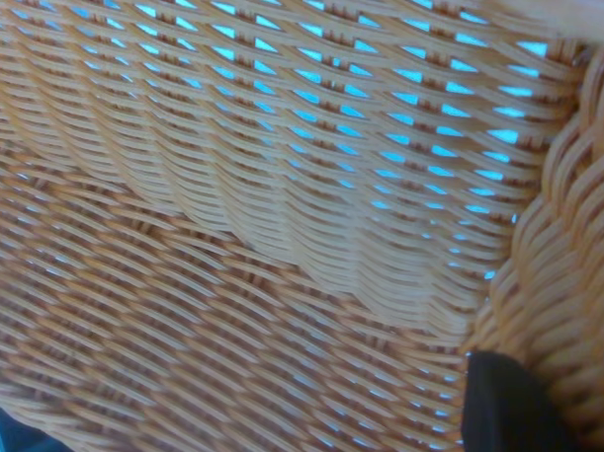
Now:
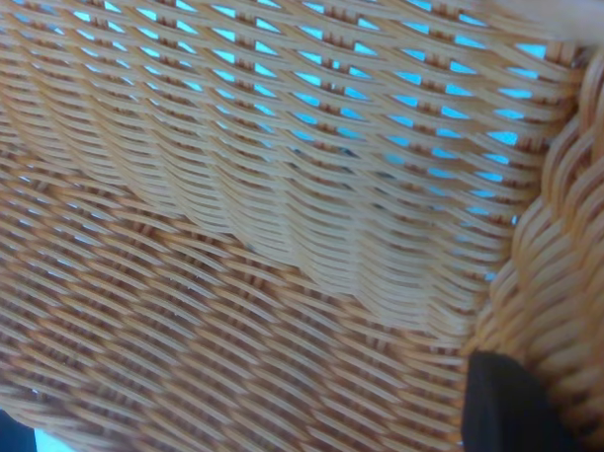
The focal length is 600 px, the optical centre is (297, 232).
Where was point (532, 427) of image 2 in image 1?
on the gripper
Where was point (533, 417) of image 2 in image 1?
on the gripper
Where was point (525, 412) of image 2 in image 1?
on the gripper
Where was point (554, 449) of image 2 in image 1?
on the gripper
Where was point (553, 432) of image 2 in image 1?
on the gripper
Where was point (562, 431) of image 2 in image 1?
on the gripper
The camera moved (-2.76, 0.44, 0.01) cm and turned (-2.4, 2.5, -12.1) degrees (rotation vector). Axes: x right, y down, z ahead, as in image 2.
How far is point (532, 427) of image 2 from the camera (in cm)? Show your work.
Match in image 1: it moves with the camera, so can't triangulate
Depth by eye ≈ 9.0 cm
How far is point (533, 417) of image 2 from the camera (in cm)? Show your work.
Match in image 1: it moves with the camera, so can't triangulate
Depth by eye ≈ 9.3 cm
